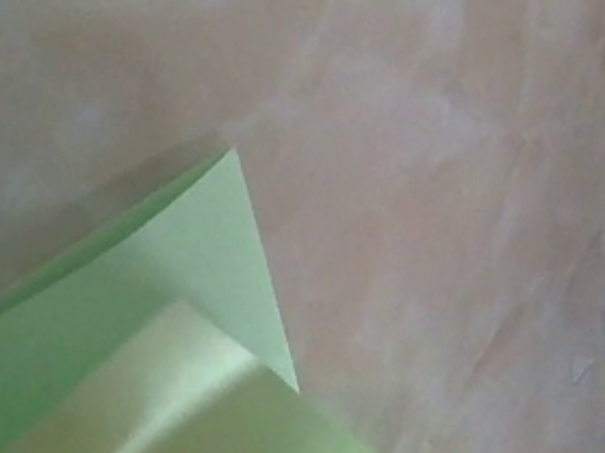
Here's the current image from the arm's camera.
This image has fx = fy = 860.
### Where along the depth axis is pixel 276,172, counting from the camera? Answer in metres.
Close to 0.094 m.

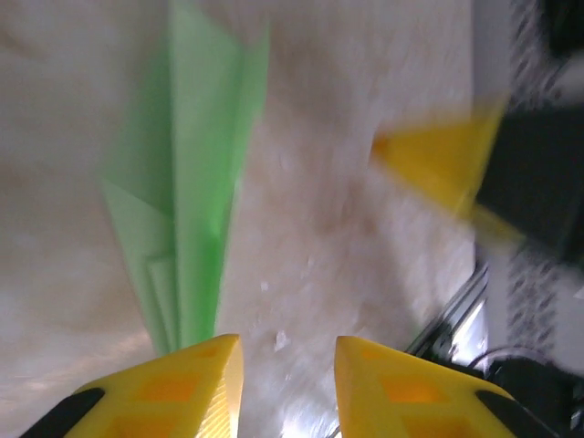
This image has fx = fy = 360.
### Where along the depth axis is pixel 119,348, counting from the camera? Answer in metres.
Close to 0.156 m.

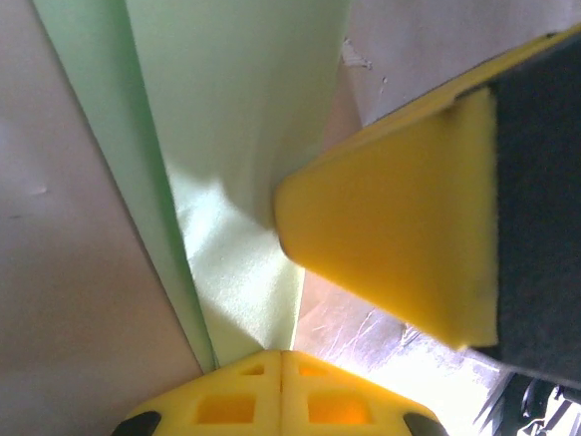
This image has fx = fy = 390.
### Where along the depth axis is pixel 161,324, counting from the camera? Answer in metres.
Close to 0.071 m.

